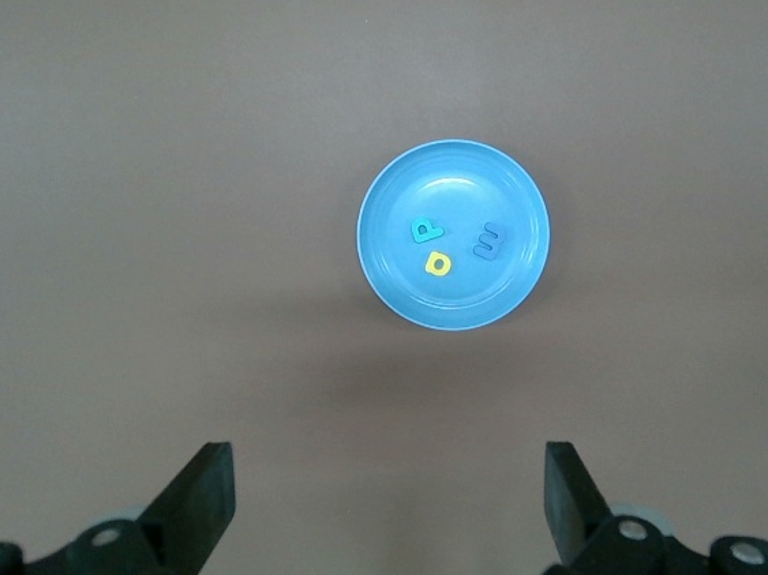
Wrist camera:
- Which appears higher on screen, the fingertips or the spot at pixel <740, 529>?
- The fingertips are higher in the image.
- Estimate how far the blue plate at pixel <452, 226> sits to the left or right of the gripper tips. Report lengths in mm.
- 39mm right, approximately.
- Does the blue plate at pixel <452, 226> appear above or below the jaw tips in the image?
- The blue plate at pixel <452, 226> appears above the jaw tips in the image.
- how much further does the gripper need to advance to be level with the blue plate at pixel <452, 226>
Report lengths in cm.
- 40.0cm in the pointing direction.
